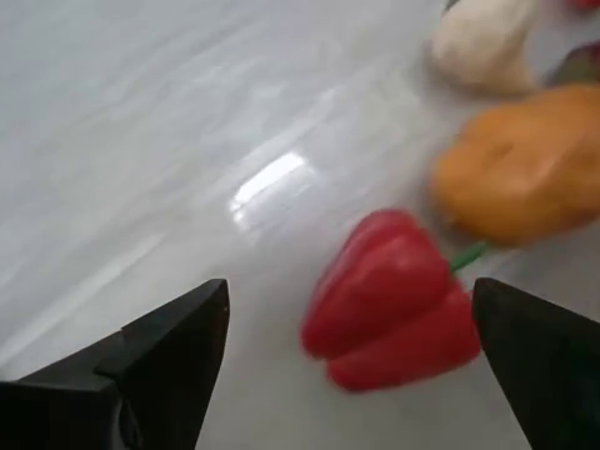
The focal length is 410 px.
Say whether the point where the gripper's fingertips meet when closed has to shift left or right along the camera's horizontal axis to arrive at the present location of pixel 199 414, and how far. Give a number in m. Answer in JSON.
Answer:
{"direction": "left", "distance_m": 0.036}

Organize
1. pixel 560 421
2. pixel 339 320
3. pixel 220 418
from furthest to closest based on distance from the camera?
pixel 220 418 → pixel 339 320 → pixel 560 421

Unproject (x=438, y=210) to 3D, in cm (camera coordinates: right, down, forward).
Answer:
(7.4, -0.8, 21.5)

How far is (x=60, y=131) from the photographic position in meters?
0.21

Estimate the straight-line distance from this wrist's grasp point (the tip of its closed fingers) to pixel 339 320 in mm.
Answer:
50

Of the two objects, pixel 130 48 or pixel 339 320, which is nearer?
pixel 339 320

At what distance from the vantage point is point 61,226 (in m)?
0.20

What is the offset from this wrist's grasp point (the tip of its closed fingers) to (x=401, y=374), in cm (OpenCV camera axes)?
(2.6, 3.8, 4.6)

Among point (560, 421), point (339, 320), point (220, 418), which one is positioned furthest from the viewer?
point (220, 418)

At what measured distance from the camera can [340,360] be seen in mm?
169

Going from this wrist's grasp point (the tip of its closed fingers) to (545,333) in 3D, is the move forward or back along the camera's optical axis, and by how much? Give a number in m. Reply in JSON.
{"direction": "back", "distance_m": 0.033}

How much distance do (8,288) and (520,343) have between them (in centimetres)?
22.3

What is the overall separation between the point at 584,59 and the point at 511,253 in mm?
102

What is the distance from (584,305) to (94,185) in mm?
267

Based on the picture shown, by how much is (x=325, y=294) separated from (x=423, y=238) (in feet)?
0.14

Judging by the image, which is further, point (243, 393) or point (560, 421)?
point (243, 393)

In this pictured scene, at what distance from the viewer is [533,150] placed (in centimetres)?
16.2

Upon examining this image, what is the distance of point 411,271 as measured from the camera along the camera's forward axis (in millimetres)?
142

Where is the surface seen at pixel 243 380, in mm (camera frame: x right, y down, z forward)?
(-28, 78, 204)

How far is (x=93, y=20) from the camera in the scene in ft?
0.70

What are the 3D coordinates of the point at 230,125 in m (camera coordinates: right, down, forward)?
(-0.036, -0.052, 0.213)

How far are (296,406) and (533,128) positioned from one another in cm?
16.9

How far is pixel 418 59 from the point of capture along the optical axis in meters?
0.22

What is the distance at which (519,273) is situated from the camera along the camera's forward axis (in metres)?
0.21

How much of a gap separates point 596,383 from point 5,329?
0.24m

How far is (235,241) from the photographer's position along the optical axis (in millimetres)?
209

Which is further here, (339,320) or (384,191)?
(384,191)
